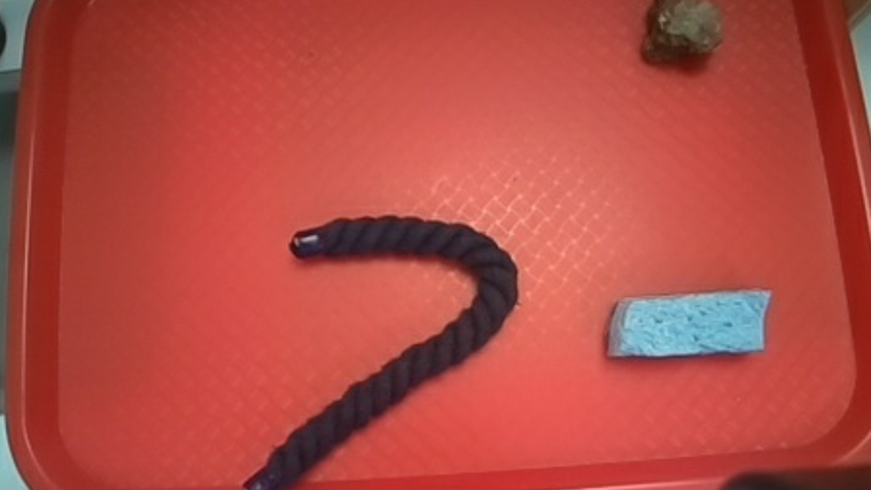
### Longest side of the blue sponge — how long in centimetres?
7.1 cm

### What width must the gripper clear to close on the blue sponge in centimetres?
2.8 cm

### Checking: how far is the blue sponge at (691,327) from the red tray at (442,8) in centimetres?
19.6 cm

